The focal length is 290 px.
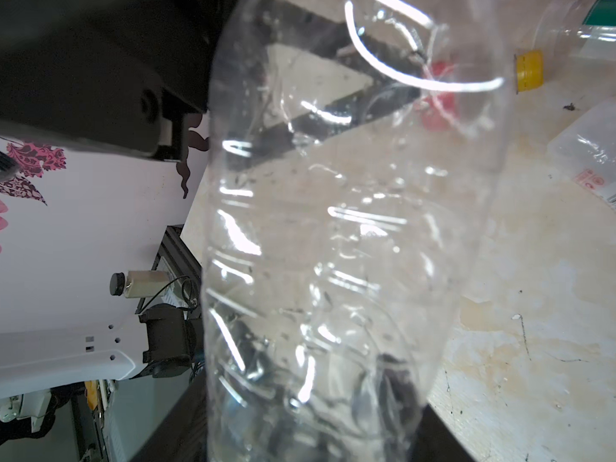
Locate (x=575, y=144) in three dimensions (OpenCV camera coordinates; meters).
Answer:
(0.191, -0.059, 0.207)

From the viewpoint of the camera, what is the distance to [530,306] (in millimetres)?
262

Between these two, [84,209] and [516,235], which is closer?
[516,235]

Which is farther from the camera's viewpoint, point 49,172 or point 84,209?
point 84,209

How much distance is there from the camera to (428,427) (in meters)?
0.07

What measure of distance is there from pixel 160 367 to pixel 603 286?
18.48 inches

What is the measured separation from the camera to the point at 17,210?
0.49m

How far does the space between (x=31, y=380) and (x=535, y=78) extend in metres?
0.54

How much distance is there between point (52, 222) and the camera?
532 mm

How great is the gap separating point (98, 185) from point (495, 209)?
66.5 centimetres

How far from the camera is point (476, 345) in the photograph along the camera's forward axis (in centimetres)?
28.4

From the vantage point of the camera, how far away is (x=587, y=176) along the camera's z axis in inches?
8.23

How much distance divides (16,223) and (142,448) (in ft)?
2.14

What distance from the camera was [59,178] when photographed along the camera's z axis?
51.0 cm

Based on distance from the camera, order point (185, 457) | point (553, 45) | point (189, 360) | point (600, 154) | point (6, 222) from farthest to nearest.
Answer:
point (6, 222) > point (189, 360) > point (553, 45) > point (600, 154) > point (185, 457)

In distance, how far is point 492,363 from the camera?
0.28 m

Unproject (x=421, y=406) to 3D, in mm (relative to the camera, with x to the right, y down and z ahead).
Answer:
(29, 41, 77)
